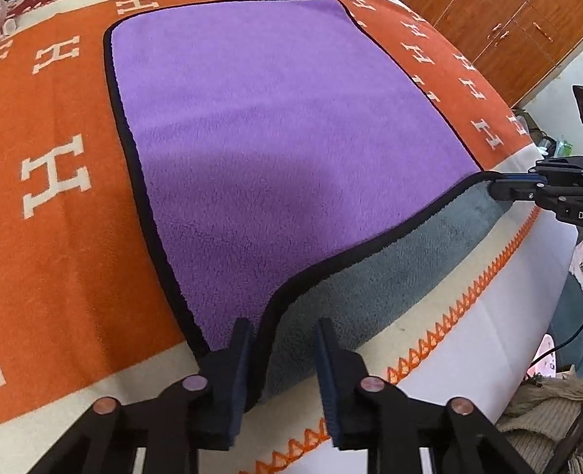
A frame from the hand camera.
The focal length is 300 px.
> please estimate depth for the purple towel near (280, 127)
No need to be exact.
7 inches
> please estimate depth for the surface at (326, 234)
No need to be exact.
6 inches
> please estimate depth for the surface at (440, 261)
No need to be exact.
7 inches
> please estimate depth for the surface at (242, 252)
No need to be exact.
6 inches
> please estimate depth for the surface at (42, 378)
No need to be exact.
4 inches
